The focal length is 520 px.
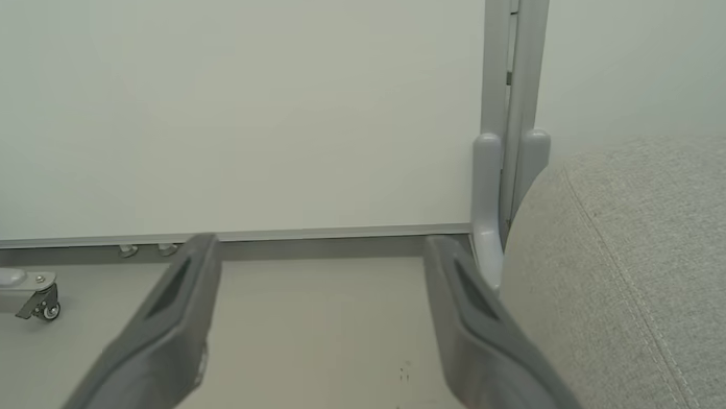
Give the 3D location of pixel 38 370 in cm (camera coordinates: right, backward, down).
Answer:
(-50.9, -74.4, 26.3)

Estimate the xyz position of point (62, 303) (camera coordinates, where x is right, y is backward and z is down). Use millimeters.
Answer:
(-552, -881, 183)

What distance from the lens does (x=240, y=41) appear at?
28.31 inches

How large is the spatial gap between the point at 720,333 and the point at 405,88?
527 mm

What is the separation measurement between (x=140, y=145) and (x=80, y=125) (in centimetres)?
10.3

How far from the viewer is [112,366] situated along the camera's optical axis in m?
0.075

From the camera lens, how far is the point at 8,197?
87.4cm

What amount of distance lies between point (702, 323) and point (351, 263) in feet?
2.119

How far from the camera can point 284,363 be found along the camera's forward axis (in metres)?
0.730

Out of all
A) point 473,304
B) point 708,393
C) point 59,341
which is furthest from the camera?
point 59,341

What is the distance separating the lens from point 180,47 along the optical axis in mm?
725

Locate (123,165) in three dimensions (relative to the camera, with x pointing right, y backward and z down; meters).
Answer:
(-0.406, -0.830, -0.066)

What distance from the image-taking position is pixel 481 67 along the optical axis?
73.3 cm

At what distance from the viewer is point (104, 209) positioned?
34.59 inches

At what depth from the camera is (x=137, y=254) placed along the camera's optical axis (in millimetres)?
990

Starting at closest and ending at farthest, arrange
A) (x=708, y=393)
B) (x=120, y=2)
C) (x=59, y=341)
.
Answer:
(x=708, y=393) → (x=120, y=2) → (x=59, y=341)

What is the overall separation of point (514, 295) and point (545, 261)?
0.069 m

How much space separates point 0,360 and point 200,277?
910 millimetres

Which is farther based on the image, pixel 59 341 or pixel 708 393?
pixel 59 341

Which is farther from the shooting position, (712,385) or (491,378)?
(712,385)

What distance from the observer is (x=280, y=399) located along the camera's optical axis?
0.680m

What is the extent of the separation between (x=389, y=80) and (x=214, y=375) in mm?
494
